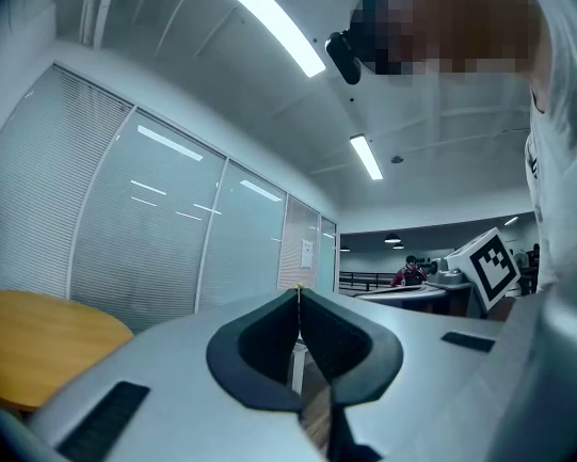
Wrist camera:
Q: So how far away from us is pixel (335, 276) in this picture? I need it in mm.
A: The depth is 3747 mm.
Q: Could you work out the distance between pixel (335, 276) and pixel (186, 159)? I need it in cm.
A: I get 367.6 cm.
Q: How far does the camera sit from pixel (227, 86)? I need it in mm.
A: It's 1595 mm away.
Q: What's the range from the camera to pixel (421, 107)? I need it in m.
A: Estimated at 1.671 m.
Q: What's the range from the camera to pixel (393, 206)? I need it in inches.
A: Approximately 129.8 in.
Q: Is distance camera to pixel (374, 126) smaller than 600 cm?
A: yes
